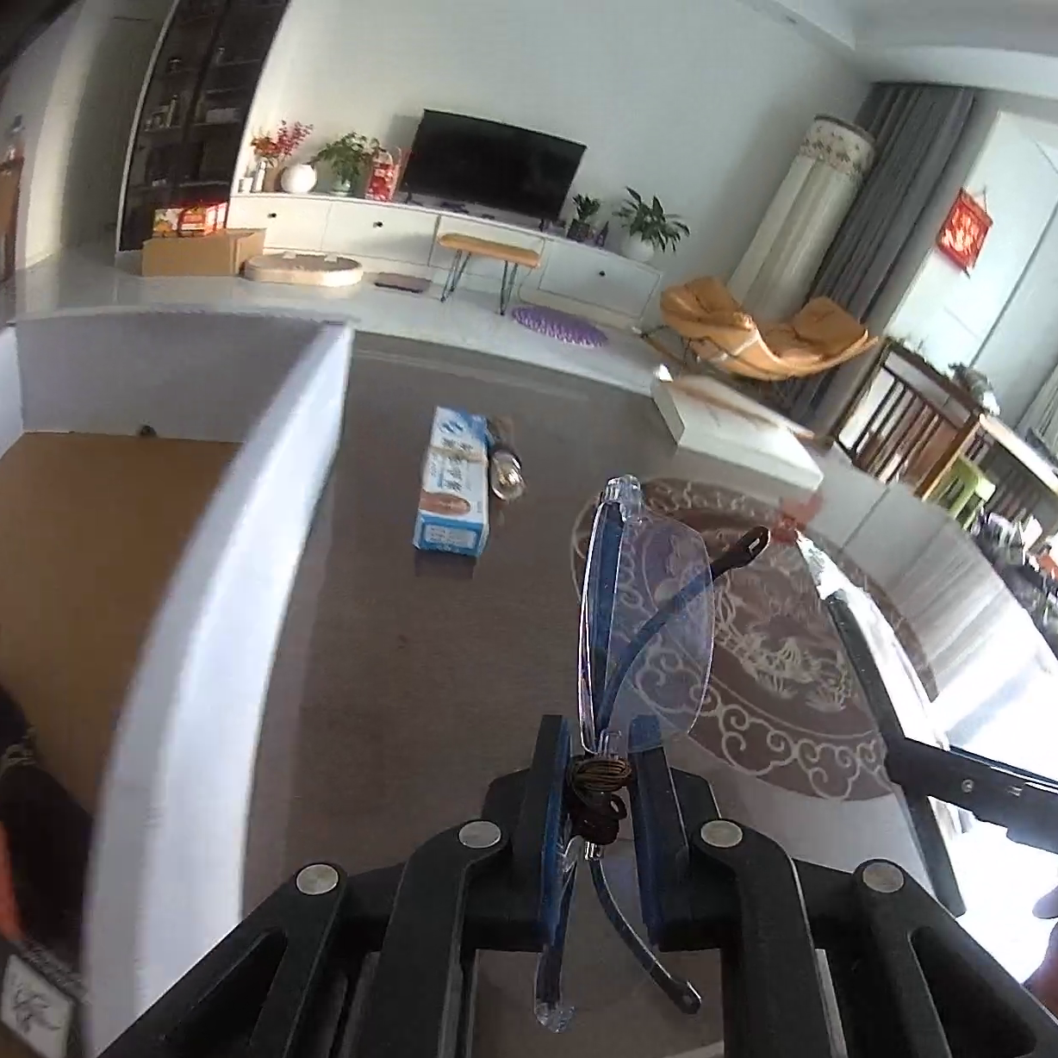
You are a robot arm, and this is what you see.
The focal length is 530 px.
Query: Exceeds 0.03m in width: the box seen at column 454, row 495? (Y/N)
Result: Y
Query: Figure out whether the television or the box seen at column 454, row 495 is nearer the camera.
Result: the box
